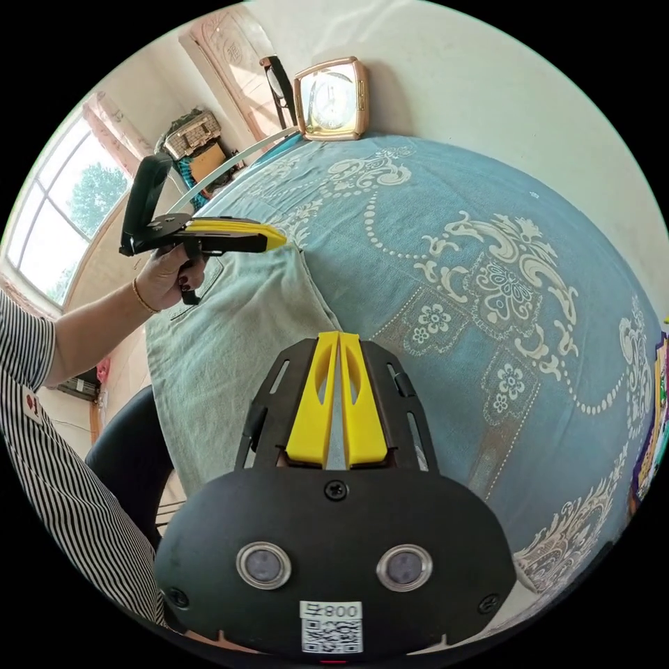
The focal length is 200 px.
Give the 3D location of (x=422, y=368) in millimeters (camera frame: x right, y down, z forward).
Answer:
(102, 32, 208)

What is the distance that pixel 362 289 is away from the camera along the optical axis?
26.9 centimetres

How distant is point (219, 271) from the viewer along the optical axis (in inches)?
14.32

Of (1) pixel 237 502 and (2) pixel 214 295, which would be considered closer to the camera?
(1) pixel 237 502

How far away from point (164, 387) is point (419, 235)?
0.52 meters

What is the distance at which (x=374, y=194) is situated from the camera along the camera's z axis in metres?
0.35

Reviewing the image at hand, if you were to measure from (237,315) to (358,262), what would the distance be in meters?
0.21

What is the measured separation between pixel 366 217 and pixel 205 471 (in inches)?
19.59

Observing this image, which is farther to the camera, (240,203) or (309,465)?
(240,203)

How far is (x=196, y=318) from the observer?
32.7cm

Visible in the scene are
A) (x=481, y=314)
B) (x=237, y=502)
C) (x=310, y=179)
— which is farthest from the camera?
(x=310, y=179)

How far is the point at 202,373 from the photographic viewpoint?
0.27 metres

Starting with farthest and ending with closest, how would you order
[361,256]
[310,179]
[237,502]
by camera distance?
[310,179], [361,256], [237,502]

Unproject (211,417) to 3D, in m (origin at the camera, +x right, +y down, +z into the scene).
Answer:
(-0.174, 0.109, 0.238)

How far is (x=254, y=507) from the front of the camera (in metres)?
0.04

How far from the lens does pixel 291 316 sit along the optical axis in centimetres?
26.4

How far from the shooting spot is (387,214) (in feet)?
1.03

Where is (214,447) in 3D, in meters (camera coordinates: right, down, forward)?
(-0.163, 0.147, 0.218)

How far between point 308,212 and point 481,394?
457mm

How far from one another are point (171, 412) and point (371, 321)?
1.180ft

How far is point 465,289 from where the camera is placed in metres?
0.23

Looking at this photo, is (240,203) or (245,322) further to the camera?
(240,203)

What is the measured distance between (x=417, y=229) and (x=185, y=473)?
0.54 metres
